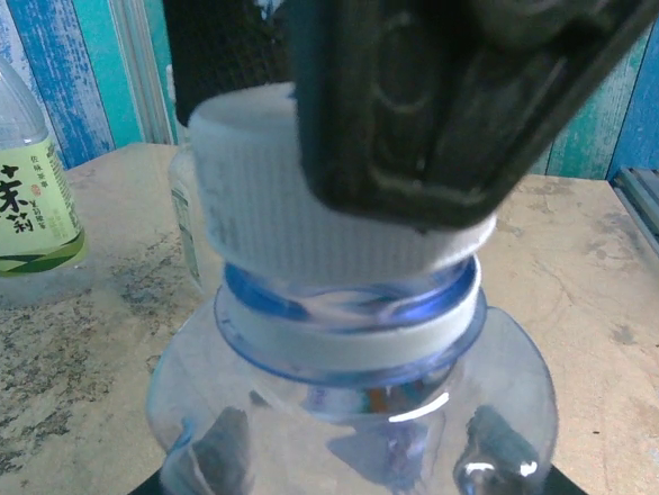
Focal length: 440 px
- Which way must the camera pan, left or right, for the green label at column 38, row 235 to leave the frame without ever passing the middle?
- right
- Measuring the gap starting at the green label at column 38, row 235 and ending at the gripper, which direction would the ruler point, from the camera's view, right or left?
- right
